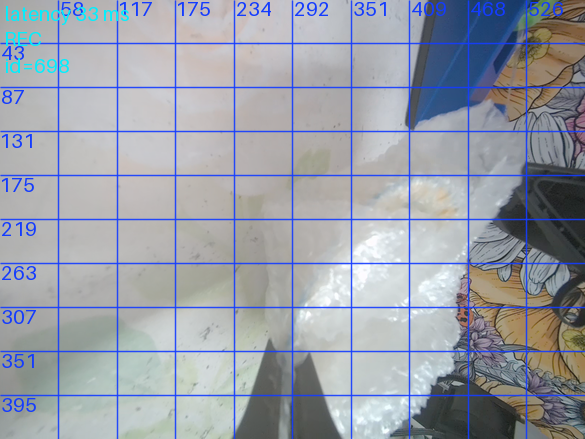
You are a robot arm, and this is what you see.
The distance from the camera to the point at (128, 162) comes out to 71 mm.
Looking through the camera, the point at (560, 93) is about 450 mm away.
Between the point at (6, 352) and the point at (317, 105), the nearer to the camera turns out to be the point at (6, 352).
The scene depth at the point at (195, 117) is 82 mm.
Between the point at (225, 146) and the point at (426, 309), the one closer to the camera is the point at (225, 146).
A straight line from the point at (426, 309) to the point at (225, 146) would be 132 mm long.
